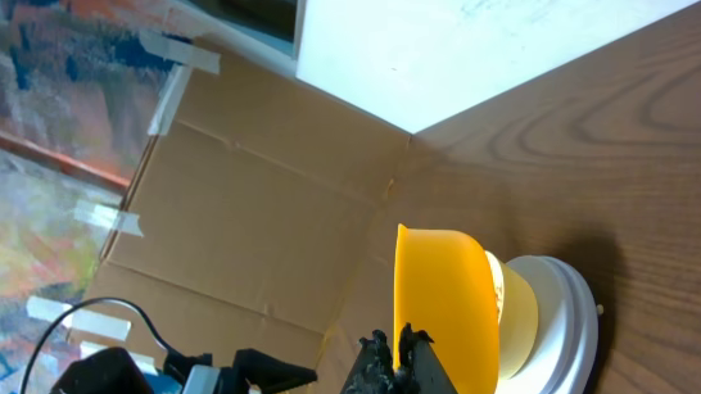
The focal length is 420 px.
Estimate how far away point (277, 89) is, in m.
1.067
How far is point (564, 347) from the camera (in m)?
0.311
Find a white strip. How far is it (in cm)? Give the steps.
Pixel: (172, 49)
Endpoints: (139, 38), (218, 65)
Size in the image = sqrt((218 - 139)^2 + (65 - 38)^2) = 83 px
Physical size ≈ 19.1 cm
Depth = focal length * physical size / size in the image = 420 * 19.1 / 83 = 96.7 cm
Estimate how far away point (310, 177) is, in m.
1.097
